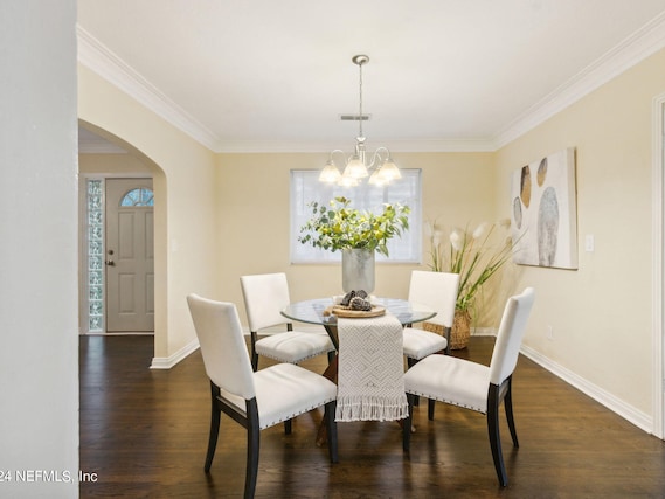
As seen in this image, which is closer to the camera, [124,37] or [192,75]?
[124,37]

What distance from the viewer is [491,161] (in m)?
4.26

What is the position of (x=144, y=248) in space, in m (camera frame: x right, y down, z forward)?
(-2.36, -0.01, 4.62)

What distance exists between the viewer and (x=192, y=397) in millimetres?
2734

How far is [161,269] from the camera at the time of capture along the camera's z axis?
3.34 metres

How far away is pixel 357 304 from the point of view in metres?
2.11

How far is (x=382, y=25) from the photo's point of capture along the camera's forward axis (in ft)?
6.67

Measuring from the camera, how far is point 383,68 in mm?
2522

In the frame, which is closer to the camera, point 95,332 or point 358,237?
point 358,237

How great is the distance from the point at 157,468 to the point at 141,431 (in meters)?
0.45

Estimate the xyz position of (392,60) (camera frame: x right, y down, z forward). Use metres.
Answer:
(0.40, -1.27, 2.41)

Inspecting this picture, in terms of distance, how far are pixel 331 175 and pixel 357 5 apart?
0.96 metres

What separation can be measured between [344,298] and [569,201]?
6.51ft

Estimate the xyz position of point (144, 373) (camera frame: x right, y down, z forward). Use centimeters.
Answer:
(-167, 110, 326)

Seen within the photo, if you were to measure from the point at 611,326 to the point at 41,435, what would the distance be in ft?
9.94

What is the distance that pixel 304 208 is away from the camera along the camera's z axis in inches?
175

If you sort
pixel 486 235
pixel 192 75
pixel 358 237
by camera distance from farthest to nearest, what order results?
pixel 486 235 > pixel 192 75 > pixel 358 237

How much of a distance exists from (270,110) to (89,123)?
4.80 feet

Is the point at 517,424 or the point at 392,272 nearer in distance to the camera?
the point at 517,424

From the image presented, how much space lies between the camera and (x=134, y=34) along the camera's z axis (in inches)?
85.3

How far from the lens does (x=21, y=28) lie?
0.39 m

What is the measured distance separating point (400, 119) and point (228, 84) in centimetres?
166

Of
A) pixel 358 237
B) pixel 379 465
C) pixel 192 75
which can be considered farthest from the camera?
pixel 192 75
